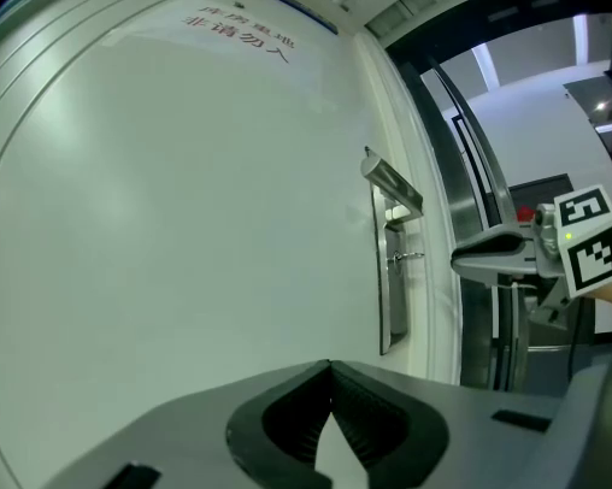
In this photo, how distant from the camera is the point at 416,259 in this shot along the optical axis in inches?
10.89

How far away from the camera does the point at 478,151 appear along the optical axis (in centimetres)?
102.3

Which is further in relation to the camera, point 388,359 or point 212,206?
point 388,359

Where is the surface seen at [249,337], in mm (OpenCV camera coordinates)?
(-46, 73, 131)

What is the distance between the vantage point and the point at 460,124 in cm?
118.0

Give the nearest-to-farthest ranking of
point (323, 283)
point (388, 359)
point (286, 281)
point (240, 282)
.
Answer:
point (240, 282), point (286, 281), point (323, 283), point (388, 359)

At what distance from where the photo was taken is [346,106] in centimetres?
30.1

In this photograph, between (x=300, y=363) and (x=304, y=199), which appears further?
(x=304, y=199)

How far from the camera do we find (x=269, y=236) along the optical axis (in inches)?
6.43

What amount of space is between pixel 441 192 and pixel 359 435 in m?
0.461

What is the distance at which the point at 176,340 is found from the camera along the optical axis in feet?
0.343

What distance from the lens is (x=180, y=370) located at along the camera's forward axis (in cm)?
9.9

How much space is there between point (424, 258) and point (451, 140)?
1.943 ft

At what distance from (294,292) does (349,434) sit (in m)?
0.118

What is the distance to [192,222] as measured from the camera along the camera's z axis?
13.1cm

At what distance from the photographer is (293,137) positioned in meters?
0.208

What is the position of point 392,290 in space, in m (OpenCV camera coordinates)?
(0.120, 0.064, 0.230)

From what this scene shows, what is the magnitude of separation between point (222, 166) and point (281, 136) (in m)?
0.083

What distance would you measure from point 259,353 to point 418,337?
0.846 feet

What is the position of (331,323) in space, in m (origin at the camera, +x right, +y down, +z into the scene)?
(0.026, 0.082, 0.175)

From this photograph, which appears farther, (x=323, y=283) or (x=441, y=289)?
(x=441, y=289)

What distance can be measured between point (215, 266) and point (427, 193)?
15.11 inches

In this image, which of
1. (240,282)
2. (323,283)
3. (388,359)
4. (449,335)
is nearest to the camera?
(240,282)
